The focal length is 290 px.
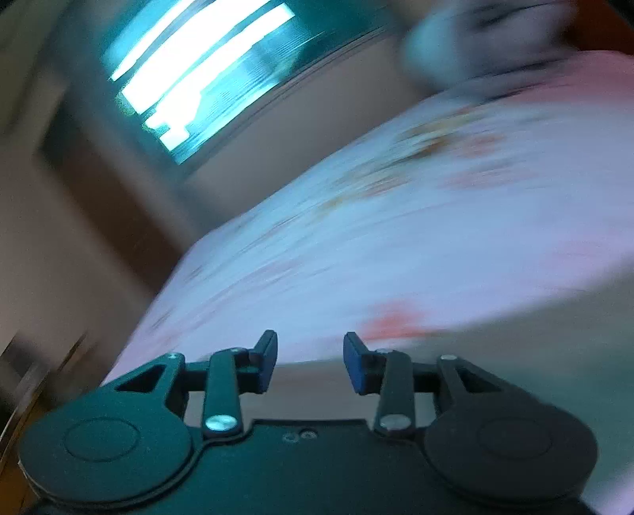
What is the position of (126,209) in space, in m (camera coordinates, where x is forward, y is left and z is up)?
(1.966, 1.488, 0.496)

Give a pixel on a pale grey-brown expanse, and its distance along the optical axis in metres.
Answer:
[515, 337], 0.166 metres

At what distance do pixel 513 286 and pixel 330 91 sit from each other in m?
1.631

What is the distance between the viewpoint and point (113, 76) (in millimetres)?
1314

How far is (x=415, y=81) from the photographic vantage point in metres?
1.358

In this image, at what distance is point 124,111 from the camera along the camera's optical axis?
143.7cm

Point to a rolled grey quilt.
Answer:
(495, 36)

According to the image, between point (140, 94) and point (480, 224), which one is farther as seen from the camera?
point (140, 94)

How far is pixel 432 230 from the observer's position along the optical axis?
1.075 ft

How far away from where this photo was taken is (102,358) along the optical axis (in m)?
1.897

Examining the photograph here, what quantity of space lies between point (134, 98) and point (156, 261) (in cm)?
131.9

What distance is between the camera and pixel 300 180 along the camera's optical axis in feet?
3.496

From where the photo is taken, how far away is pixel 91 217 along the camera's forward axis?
6.678ft

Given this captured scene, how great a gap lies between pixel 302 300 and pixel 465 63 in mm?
692

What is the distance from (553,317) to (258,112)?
5.872 ft

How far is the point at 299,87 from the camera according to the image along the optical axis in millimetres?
1462

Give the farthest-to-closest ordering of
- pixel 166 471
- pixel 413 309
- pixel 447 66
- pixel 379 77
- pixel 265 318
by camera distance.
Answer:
pixel 379 77 → pixel 447 66 → pixel 265 318 → pixel 413 309 → pixel 166 471

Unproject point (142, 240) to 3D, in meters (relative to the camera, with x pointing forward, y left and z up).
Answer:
(2.112, 1.393, 0.257)

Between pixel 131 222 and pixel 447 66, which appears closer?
pixel 447 66
